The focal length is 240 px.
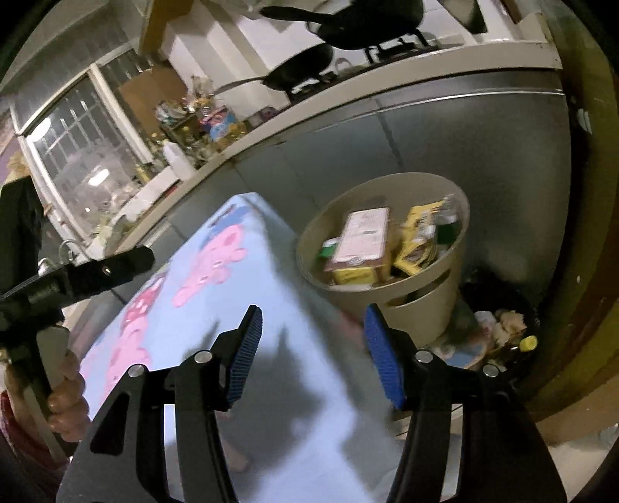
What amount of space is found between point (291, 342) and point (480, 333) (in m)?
0.313

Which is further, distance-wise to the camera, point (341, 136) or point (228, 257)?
point (341, 136)

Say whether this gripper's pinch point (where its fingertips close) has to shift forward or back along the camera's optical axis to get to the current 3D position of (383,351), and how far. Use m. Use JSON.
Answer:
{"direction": "back", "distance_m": 0.043}

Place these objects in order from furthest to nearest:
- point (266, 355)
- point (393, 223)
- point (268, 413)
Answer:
point (393, 223) > point (266, 355) > point (268, 413)

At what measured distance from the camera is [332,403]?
12.6cm

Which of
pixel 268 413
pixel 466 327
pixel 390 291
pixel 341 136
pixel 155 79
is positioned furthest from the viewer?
pixel 155 79

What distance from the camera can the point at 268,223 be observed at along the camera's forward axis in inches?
15.29

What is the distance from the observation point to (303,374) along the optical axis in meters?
0.150

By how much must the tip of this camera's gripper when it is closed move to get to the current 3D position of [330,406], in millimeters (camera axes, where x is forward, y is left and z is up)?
(-4, -11, -60)

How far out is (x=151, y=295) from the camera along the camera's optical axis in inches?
17.20

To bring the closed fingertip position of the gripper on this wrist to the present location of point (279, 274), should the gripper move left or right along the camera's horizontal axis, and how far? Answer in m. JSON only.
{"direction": "left", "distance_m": 0.032}

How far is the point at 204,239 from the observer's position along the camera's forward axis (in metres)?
0.467

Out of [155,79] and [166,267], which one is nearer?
[166,267]

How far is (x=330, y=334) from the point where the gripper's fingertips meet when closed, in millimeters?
56

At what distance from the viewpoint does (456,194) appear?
0.738ft

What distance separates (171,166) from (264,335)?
117.0cm

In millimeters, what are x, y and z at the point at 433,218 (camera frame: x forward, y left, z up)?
(217, -125, 34)

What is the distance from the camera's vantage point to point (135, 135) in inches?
43.21

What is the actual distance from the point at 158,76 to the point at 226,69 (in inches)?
24.09

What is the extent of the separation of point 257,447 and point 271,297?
13.7cm

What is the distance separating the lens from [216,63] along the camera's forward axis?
1000 millimetres

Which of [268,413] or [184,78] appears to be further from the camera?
[184,78]

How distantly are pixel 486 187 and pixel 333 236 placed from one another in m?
0.316

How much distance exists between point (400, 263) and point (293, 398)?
0.151 meters

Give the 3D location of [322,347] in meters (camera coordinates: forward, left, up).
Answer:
(0.158, -0.009, -0.067)

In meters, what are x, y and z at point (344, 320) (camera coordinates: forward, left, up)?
(0.216, -0.032, -0.064)

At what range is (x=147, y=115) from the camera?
1118 millimetres
